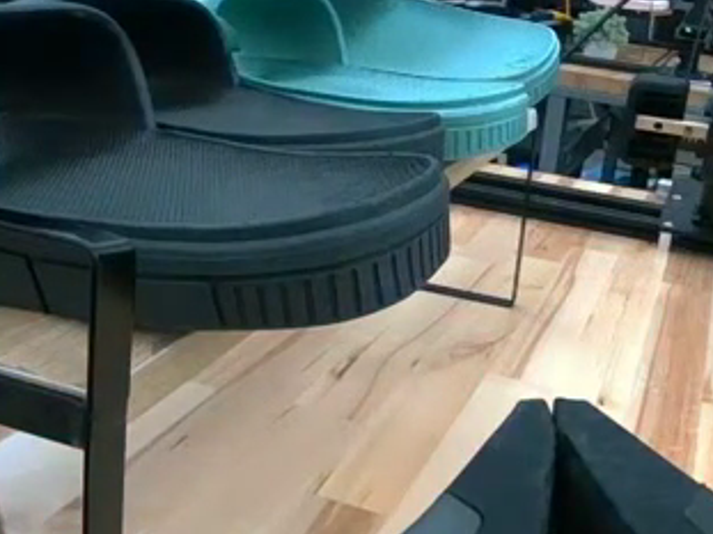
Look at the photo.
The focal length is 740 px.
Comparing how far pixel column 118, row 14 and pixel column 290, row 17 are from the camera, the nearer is pixel column 118, row 14.
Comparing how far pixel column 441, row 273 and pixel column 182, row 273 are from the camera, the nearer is pixel column 182, row 273.
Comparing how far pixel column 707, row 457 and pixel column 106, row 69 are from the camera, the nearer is pixel column 106, row 69.
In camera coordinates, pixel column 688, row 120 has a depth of 505 mm.
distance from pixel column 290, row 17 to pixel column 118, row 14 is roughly 122 mm
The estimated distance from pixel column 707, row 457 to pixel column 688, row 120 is 248 mm.
